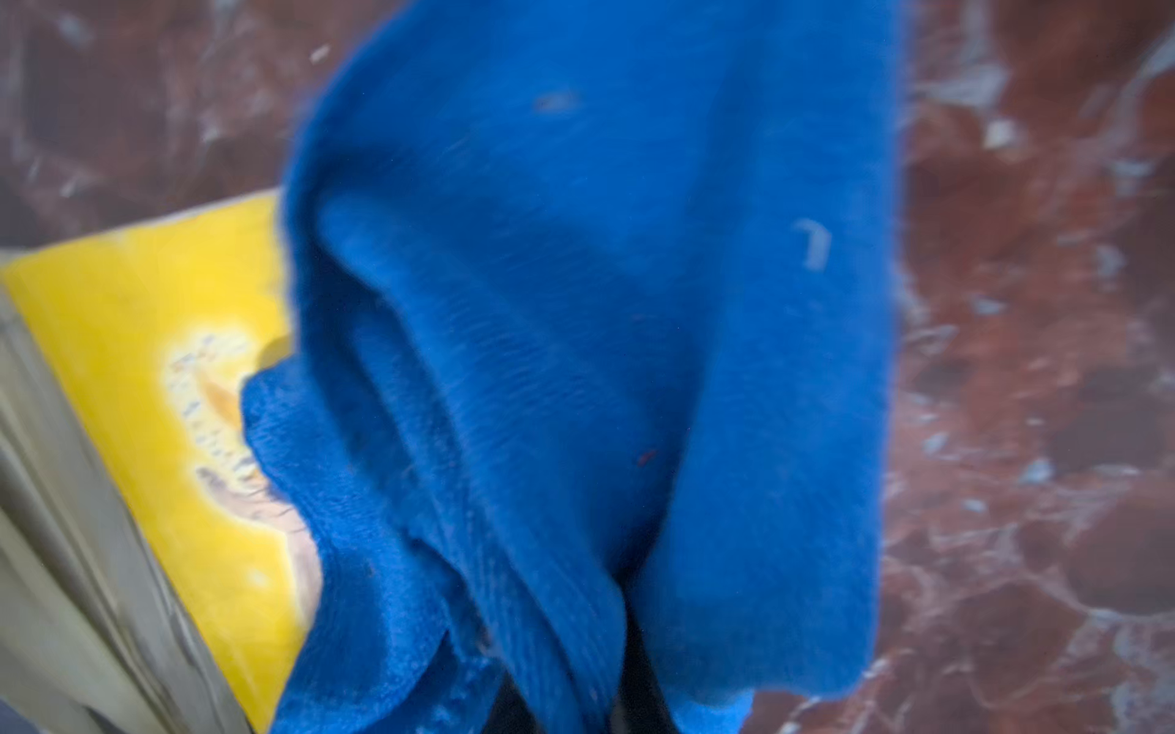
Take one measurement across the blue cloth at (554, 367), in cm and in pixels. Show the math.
Actual size ≈ 13.7 cm
Opposite edges: (275, 367), (890, 367)
Size in the image = 890 − 275 = 615 px
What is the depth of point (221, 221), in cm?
8.9
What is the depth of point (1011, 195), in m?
0.081
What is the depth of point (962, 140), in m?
0.080
